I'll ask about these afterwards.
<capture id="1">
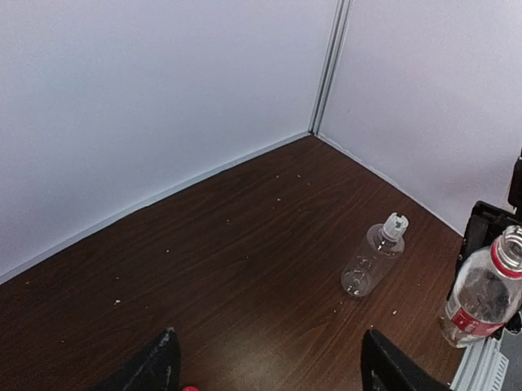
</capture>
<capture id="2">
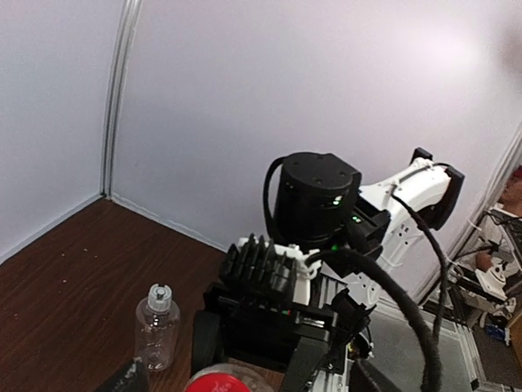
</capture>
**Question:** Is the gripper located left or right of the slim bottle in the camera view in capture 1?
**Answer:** left

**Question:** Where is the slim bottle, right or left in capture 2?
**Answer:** left

